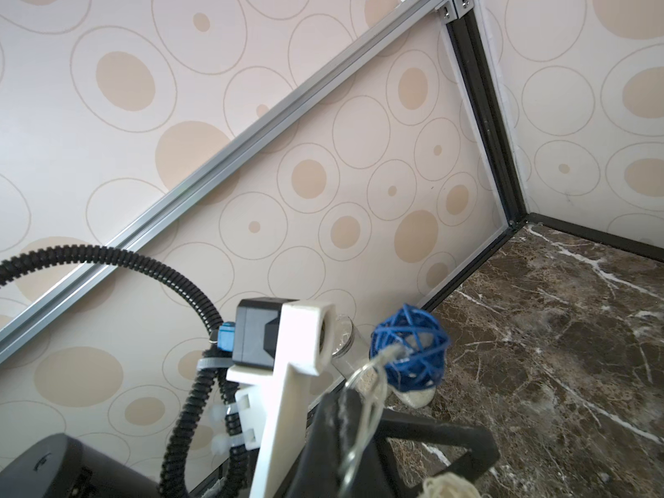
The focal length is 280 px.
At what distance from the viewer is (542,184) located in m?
0.519

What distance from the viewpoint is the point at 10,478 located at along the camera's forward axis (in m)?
0.118

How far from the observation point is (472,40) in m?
0.435

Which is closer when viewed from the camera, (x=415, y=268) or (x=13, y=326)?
(x=13, y=326)

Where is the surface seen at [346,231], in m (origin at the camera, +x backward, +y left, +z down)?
(-0.503, -0.027, -0.030)

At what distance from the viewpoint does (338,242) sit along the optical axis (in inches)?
19.89

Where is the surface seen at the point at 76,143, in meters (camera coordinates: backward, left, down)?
(-0.341, 0.306, -0.118)

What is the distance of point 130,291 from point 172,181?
0.164 metres

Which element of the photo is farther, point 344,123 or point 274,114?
point 344,123

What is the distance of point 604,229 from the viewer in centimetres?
46.3

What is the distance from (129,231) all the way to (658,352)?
2.171 ft

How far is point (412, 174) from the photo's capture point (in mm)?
511

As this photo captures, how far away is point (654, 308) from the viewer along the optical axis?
1.138 feet

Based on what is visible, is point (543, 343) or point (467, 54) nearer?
point (543, 343)

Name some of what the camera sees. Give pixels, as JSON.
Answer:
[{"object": "string lights", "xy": [415, 347]}]

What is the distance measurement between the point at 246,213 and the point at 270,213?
0.037m

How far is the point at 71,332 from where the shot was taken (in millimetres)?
406

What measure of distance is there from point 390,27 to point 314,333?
17.06 inches
